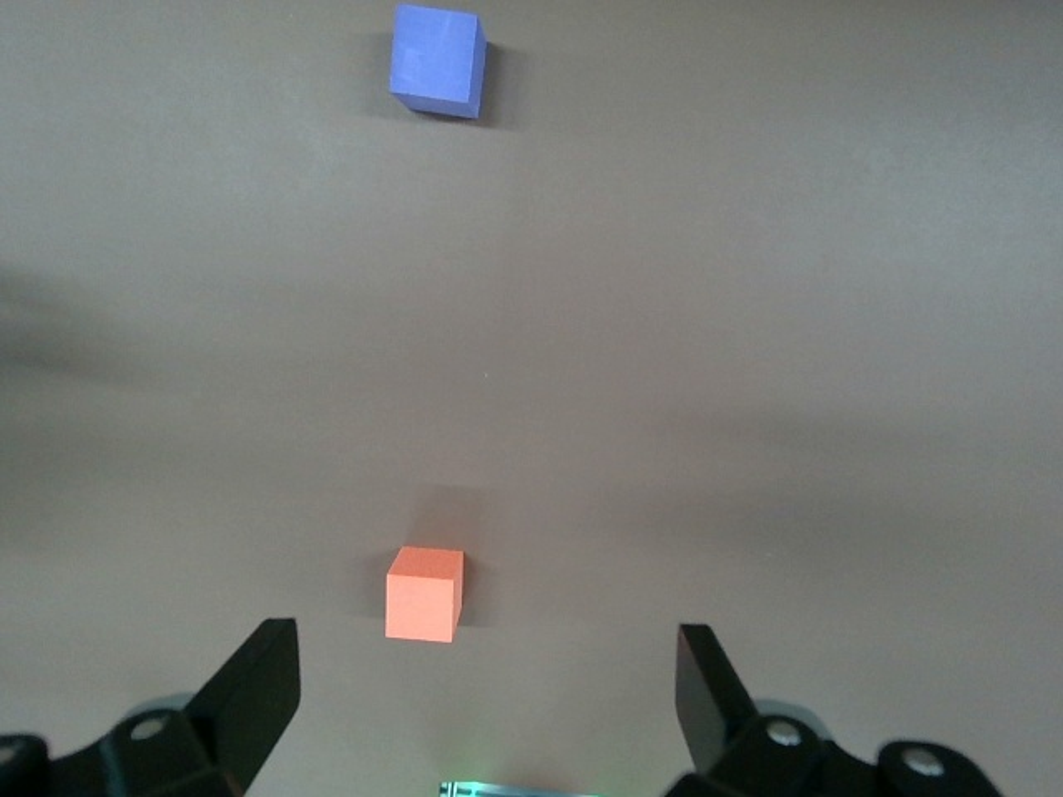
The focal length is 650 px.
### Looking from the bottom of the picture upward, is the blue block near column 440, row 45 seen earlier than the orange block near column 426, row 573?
no

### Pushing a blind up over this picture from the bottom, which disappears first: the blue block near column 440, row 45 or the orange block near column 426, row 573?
the orange block

